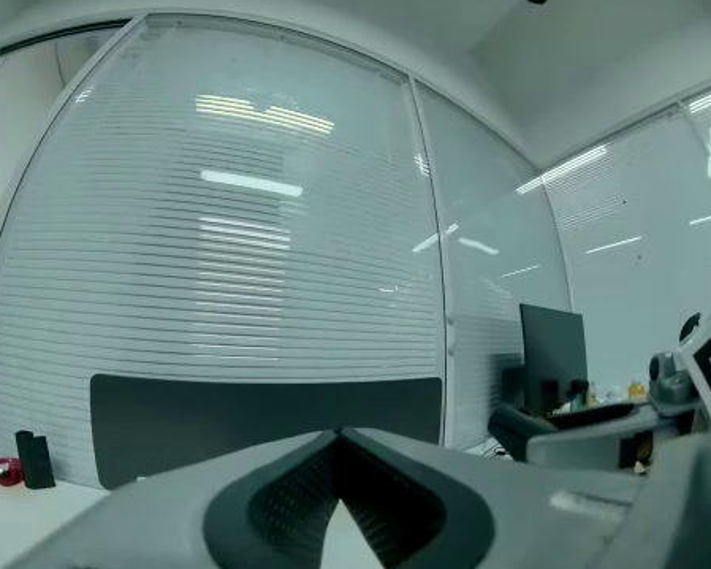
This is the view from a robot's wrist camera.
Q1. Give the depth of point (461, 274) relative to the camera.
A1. Point (461, 274) sits about 78.0 cm away.

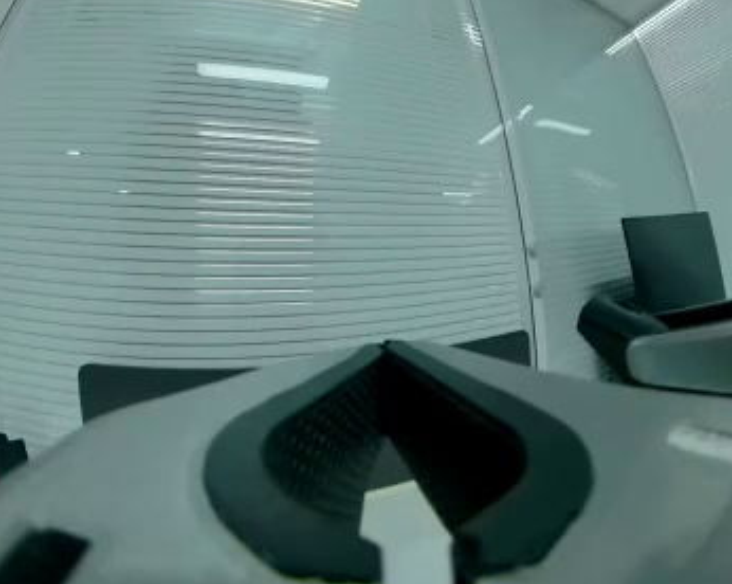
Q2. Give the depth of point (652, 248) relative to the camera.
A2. Point (652, 248) sits about 63.8 cm away.

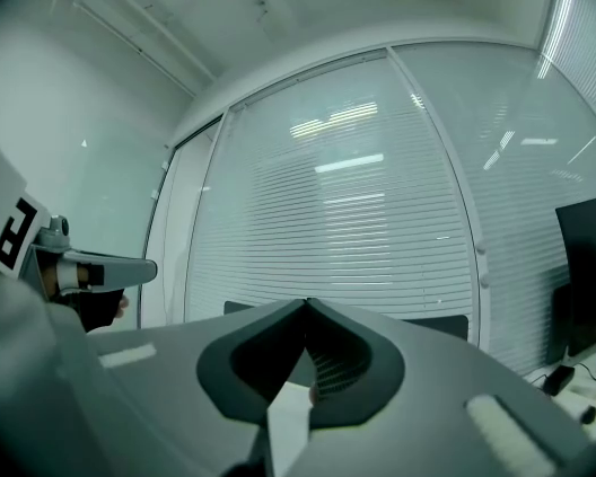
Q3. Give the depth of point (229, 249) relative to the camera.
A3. Point (229, 249) sits about 73.4 cm away.

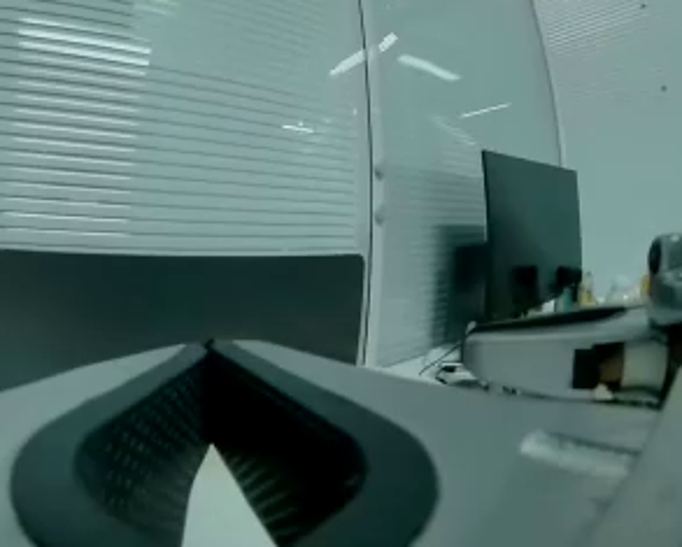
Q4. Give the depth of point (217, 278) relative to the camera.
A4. Point (217, 278) sits about 49.7 cm away.

